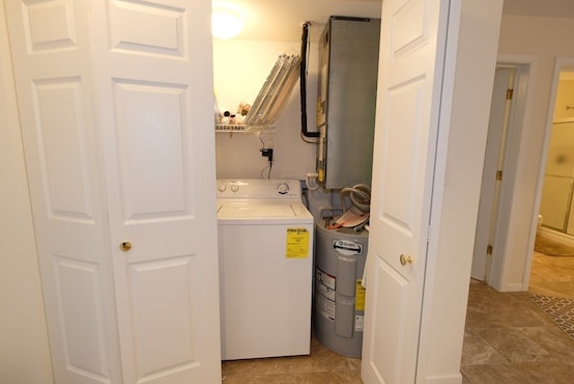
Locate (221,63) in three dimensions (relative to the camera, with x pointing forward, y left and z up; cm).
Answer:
(217, 51, 100)

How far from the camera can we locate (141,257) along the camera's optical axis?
49.6 inches

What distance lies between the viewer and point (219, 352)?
1.51 meters

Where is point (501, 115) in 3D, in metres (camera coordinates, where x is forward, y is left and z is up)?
(2.45, -1.93, 0.68)

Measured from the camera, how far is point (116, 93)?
1.13 metres

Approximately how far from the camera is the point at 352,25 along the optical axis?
1740mm

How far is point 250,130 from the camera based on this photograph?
6.76 feet

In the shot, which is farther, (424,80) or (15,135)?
(15,135)

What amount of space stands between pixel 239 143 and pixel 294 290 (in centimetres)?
122

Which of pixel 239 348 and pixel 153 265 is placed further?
pixel 239 348

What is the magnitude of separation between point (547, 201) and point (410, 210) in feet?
15.1

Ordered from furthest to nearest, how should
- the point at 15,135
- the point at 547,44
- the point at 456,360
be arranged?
the point at 547,44
the point at 456,360
the point at 15,135

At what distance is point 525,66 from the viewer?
224cm

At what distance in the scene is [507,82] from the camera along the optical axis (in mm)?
2398

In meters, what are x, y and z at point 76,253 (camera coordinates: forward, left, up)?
(1.27, 0.95, -0.28)

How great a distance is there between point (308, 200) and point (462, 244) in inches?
47.1

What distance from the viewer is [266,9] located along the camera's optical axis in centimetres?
172

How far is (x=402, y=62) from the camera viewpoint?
44.5 inches

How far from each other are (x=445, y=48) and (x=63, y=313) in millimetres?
1980

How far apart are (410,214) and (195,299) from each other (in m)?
1.09

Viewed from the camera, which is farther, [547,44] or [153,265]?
[547,44]

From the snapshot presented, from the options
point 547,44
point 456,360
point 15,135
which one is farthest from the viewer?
point 547,44

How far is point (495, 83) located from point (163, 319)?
3.21 m
